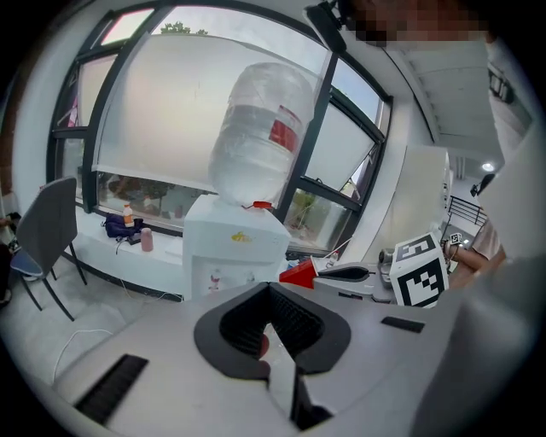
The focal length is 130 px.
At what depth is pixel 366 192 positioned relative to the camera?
1.224 m

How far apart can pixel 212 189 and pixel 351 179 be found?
4.620ft

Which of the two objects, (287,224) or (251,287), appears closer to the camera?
(251,287)

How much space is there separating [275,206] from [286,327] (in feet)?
3.167

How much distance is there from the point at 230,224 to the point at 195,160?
0.760 m

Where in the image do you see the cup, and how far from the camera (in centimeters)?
(299,273), 22.6 centimeters

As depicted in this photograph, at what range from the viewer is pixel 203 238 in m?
0.286

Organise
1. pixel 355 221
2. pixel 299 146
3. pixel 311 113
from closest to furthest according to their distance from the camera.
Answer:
pixel 311 113 → pixel 299 146 → pixel 355 221

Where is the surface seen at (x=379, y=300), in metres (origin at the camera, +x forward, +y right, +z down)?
(0.117, 0.132, 0.101)

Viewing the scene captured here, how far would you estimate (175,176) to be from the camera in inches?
29.90

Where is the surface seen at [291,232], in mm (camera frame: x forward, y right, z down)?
(1260, 183, 129)

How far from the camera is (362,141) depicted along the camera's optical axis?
107.9cm

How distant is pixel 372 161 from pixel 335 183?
22.88 inches

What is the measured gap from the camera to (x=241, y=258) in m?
0.342

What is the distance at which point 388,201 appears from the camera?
3.336 feet

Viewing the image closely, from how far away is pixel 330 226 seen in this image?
140.2 centimetres

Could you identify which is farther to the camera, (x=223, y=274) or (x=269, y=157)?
(x=223, y=274)

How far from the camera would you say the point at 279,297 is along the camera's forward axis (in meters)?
0.089
